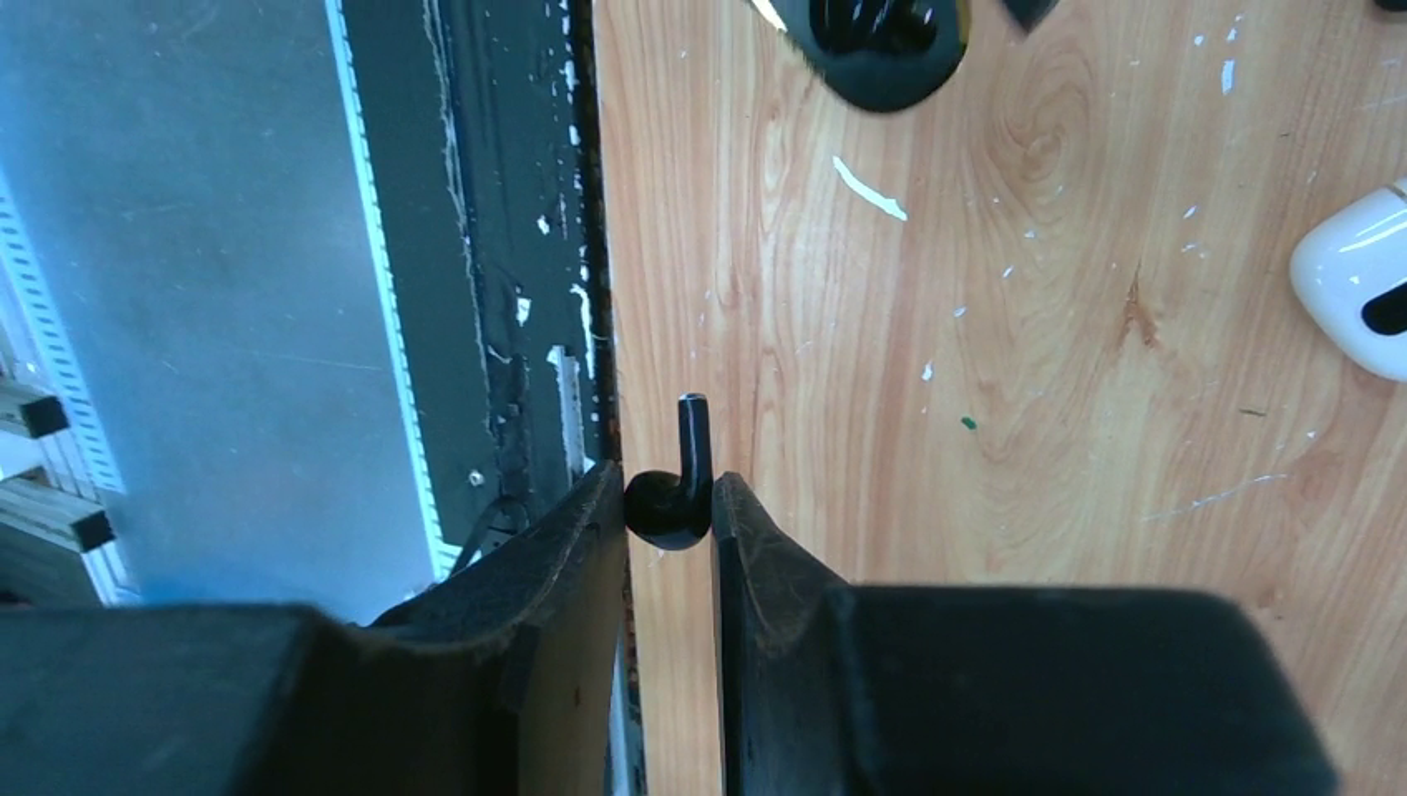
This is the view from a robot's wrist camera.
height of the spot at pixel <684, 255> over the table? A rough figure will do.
0 centimetres
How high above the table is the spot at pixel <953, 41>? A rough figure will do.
16 centimetres
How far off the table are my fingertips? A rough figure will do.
15 centimetres
